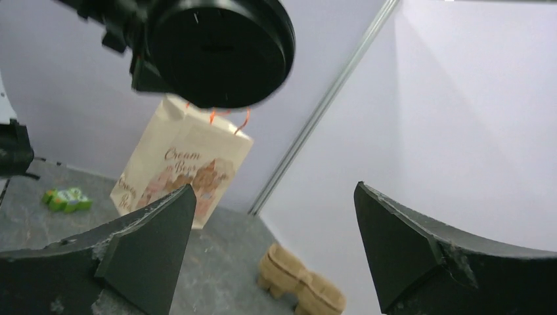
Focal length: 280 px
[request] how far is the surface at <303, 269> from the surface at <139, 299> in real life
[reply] Approx. 635 mm.
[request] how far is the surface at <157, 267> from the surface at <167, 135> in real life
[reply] Approx. 492 mm.
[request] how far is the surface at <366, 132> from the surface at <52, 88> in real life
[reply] Approx. 837 mm.
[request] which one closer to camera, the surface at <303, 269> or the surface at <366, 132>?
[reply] The surface at <303, 269>.
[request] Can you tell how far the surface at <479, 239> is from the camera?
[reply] Approx. 78 mm.
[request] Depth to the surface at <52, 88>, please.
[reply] Approx. 633 mm.
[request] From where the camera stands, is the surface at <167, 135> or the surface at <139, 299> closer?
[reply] The surface at <139, 299>.
